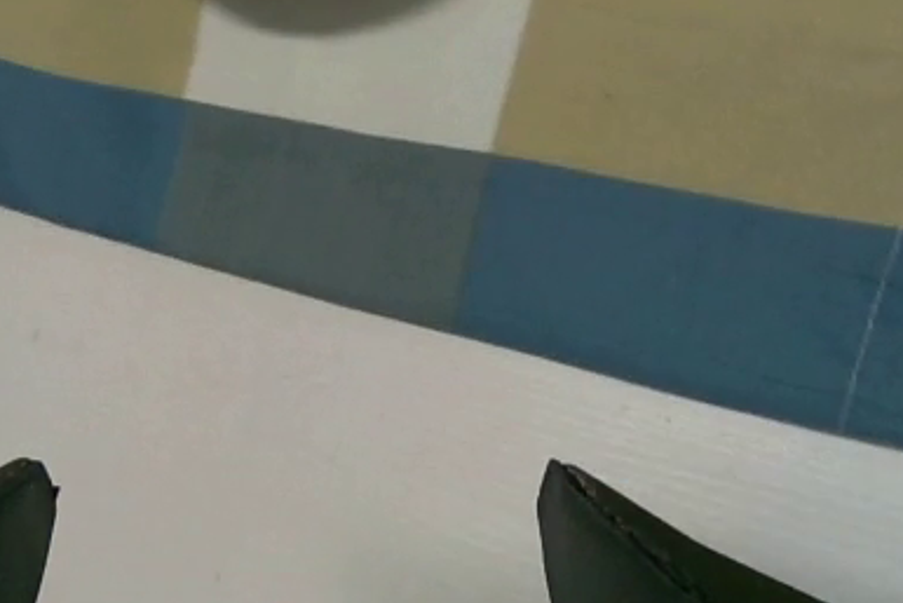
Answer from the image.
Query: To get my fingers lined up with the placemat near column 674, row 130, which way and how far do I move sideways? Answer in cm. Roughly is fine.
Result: Right 11 cm
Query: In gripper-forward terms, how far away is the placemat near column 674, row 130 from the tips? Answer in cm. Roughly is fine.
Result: About 16 cm
